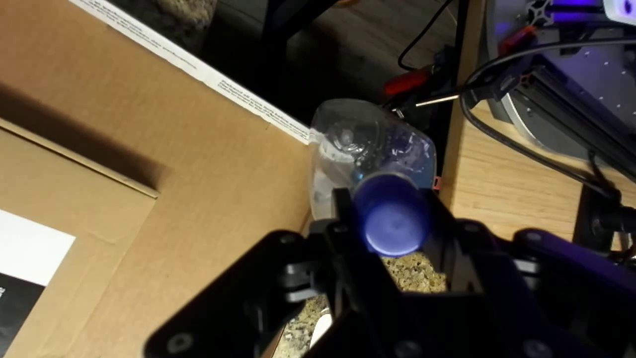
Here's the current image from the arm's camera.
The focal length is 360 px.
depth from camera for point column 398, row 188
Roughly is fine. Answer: about 15 cm
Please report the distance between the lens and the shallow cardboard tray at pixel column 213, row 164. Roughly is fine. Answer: about 33 cm
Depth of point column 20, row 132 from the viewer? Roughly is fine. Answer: about 24 cm
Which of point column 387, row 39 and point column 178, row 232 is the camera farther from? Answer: point column 387, row 39
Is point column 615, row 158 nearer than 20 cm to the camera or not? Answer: no
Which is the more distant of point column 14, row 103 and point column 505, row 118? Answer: point column 505, row 118
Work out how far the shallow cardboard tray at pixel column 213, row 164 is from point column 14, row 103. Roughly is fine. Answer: about 15 cm
